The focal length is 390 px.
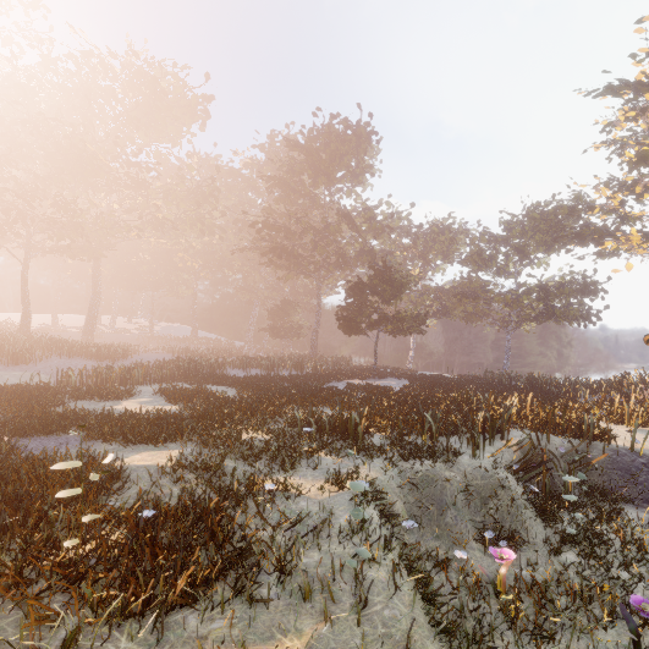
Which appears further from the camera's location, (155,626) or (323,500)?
(323,500)

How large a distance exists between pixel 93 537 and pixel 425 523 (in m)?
6.22

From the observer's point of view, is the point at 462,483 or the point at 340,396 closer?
the point at 462,483

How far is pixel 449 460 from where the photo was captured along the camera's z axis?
30.6 ft

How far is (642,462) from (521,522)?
5.78 metres

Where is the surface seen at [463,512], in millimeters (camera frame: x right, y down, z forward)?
(2918, 3948, 8063)

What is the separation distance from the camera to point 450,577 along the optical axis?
6.51m

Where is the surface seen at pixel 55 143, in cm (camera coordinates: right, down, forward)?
(-2407, -1615, 3560)

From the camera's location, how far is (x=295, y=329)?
170ft

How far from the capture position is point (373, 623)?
12.7ft

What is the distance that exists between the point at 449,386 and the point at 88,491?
2195cm

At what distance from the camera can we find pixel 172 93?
5057 cm

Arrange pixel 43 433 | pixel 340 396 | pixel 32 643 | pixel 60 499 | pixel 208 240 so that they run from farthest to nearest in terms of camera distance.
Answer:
1. pixel 208 240
2. pixel 340 396
3. pixel 43 433
4. pixel 60 499
5. pixel 32 643

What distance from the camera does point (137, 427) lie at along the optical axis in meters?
10.9

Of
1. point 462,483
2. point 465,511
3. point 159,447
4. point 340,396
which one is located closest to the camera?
point 465,511

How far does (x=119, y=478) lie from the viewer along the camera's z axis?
7.46 meters

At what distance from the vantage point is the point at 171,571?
4.43 m

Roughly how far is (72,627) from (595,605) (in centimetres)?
717

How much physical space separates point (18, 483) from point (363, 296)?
25731 millimetres

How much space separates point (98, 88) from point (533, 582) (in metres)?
54.6

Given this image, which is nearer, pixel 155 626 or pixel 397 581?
pixel 155 626

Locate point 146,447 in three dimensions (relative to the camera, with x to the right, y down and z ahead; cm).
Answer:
(-443, 307, 961)

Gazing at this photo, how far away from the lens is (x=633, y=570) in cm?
701
